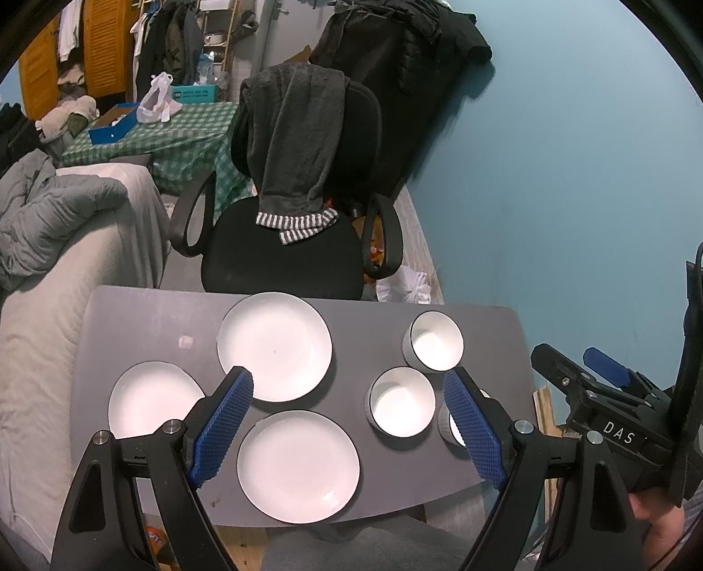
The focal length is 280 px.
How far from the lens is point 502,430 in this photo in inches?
2.83

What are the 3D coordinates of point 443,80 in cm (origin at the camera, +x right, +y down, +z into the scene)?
(33.2, -74.1, 76.5)

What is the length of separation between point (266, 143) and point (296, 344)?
2.014ft

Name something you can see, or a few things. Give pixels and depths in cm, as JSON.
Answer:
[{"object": "white plates", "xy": [274, 345], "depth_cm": 42.7}]

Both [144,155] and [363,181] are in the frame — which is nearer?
[363,181]

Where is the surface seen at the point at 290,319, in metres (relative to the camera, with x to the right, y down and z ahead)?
(-0.100, 0.056, 0.449)

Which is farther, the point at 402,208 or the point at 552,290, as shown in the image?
the point at 402,208

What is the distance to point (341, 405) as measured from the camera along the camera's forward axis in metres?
0.42

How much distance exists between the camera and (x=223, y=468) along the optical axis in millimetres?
312

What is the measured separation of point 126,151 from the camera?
3.251 feet

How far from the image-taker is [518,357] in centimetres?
58.0

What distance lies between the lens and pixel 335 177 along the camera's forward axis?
33.56 inches

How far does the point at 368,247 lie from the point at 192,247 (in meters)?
0.53

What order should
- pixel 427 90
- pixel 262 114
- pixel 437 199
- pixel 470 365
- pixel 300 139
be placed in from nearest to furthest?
pixel 470 365, pixel 262 114, pixel 300 139, pixel 427 90, pixel 437 199

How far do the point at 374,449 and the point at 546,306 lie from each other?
0.51 meters

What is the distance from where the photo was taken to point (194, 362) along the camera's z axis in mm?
379

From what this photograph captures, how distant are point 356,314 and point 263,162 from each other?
1.885 feet

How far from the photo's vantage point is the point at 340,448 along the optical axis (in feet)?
1.20
